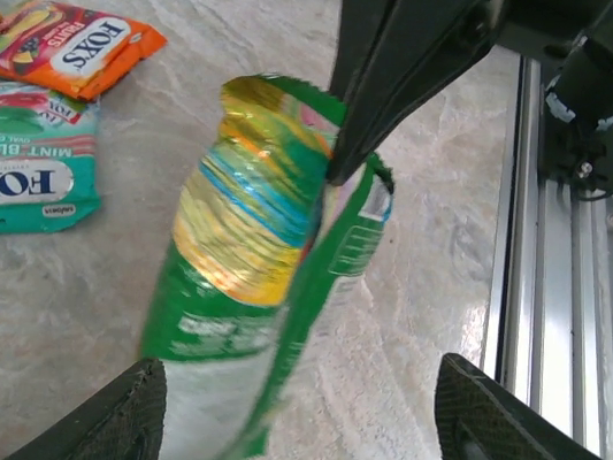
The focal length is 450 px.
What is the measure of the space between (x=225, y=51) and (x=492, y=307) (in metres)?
0.352

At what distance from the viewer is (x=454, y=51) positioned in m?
0.148

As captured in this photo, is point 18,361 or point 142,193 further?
point 142,193

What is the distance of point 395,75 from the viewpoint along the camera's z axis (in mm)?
122

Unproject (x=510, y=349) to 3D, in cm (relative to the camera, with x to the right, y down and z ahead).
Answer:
(14.7, 8.6, 32.8)

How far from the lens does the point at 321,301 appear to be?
0.582 ft

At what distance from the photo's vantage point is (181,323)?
124 millimetres

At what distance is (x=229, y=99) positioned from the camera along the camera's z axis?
0.365 feet

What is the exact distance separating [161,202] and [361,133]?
271mm

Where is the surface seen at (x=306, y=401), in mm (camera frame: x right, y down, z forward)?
(0, 113, 297)

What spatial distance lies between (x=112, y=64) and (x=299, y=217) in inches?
14.14

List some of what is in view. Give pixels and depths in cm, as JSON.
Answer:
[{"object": "green packet", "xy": [257, 236], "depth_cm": 12.1}, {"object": "metal rail", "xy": [573, 328], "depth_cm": 33.9}]

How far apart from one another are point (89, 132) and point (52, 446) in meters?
0.368

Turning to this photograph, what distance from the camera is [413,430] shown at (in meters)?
0.294

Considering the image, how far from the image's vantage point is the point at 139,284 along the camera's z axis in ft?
1.077

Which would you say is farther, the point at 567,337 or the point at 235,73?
the point at 235,73

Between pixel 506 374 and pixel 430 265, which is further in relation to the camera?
pixel 430 265

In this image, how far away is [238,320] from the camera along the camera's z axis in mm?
129
